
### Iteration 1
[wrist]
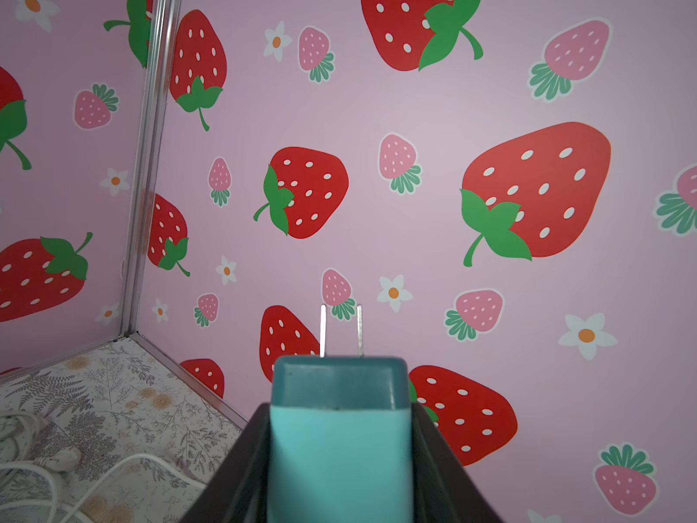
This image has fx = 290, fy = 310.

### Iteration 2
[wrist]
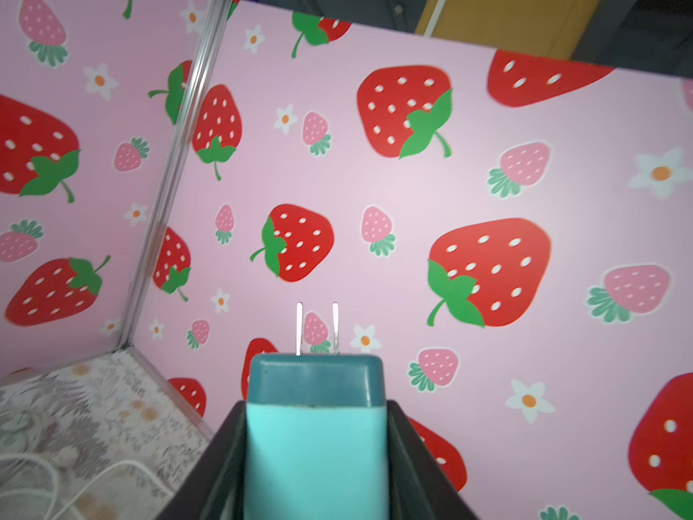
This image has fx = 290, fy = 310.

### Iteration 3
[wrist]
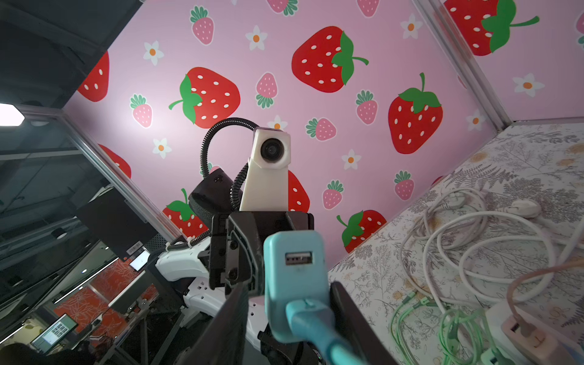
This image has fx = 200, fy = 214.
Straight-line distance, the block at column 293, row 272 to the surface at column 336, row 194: 63 cm.
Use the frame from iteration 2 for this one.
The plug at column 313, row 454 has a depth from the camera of 8 cm.
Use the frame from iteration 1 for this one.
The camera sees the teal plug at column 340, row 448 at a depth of 8 cm.
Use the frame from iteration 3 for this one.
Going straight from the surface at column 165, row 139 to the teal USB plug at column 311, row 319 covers 74 cm.
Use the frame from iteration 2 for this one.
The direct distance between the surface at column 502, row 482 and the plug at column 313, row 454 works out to 59 cm.
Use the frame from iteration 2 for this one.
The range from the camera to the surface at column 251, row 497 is 8 cm.
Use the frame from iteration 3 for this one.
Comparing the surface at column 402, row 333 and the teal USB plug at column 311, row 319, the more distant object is the surface at column 402, row 333.
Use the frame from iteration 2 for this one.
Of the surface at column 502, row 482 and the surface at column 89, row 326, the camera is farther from the surface at column 89, row 326.
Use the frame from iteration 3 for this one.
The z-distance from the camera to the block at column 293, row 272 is 8 cm.
